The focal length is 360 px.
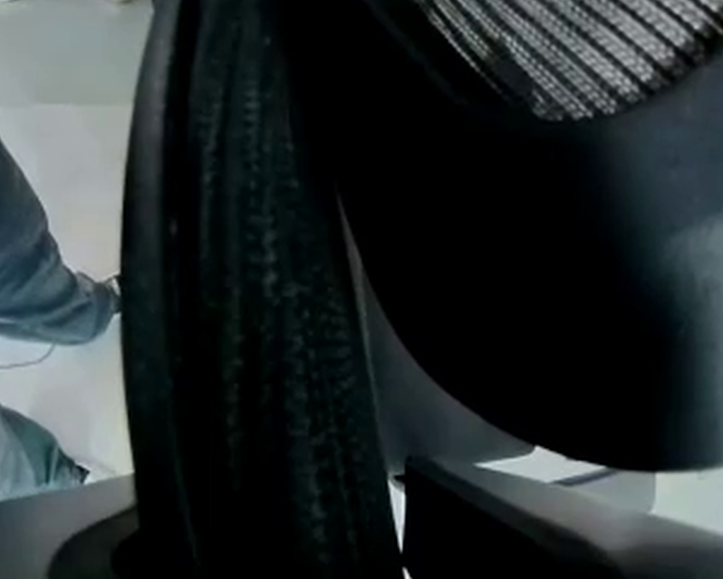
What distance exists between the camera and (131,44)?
985 mm

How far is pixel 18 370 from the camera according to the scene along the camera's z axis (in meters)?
0.766

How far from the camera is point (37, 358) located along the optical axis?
0.794 m

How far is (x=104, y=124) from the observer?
0.934m

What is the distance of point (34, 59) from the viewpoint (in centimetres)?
85.6

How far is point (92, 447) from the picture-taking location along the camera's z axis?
0.779 meters

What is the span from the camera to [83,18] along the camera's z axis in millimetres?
946
